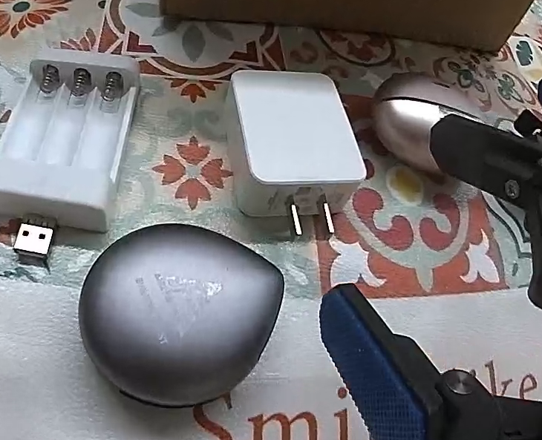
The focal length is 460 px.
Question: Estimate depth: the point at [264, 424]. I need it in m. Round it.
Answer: Roughly 0.13 m

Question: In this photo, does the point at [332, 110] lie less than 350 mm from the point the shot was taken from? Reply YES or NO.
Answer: YES

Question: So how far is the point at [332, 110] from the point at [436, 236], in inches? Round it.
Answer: Roughly 3 in

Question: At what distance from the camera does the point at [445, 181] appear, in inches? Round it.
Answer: Roughly 8 in

